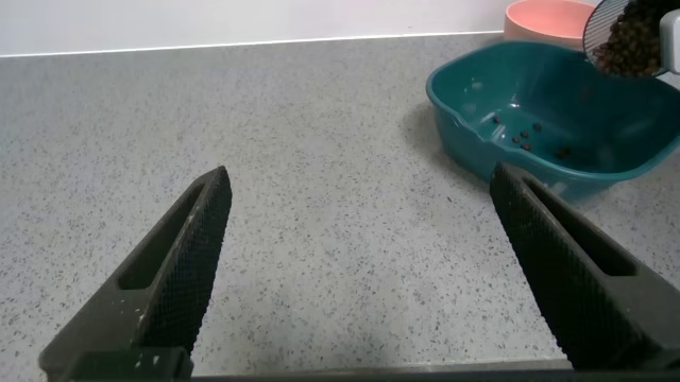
how far is point (426, 184) from the tilted cup seen at (628, 38) in real life
[1] 0.206 metres [2] 0.344 metres [3] 0.953 metres [4] 0.572 metres
1
How far do you reckon point (198, 77) is from point (403, 271)?
[1] 0.122 metres [2] 0.231 metres [3] 0.065 metres [4] 0.438 metres
4
Distance from point (333, 331) to point (480, 207)?
[1] 0.352 metres [2] 0.189 metres
2
